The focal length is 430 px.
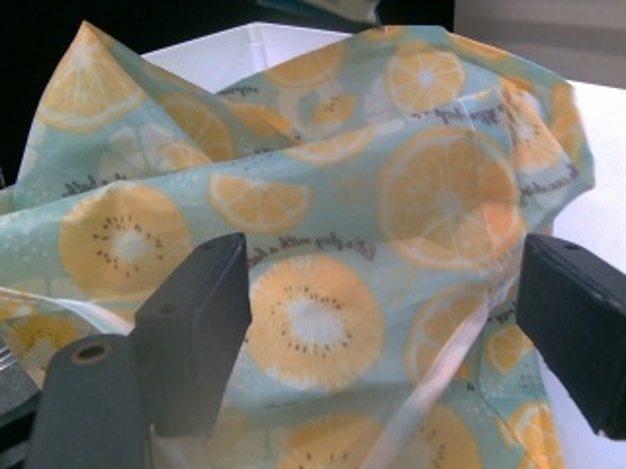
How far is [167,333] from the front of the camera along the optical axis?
0.221 ft

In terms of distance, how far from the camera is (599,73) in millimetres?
1308

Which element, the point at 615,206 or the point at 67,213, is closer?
the point at 67,213

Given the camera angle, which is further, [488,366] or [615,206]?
[615,206]

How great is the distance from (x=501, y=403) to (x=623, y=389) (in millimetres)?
118

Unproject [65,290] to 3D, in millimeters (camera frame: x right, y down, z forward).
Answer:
(-96, 22, 173)

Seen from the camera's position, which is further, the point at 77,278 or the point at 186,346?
the point at 77,278

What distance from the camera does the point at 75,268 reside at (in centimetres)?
17.2

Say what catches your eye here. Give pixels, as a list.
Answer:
- printed fabric (323,243)

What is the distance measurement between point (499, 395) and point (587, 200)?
0.18m

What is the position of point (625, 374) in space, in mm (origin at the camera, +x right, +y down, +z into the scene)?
(52, 23, 67)

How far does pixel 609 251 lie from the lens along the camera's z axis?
24.6 cm

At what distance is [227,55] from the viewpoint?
597 mm

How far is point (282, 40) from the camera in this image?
1.859ft

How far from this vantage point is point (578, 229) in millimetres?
265

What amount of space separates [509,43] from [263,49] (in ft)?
4.04

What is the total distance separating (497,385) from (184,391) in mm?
156

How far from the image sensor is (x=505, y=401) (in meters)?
0.17
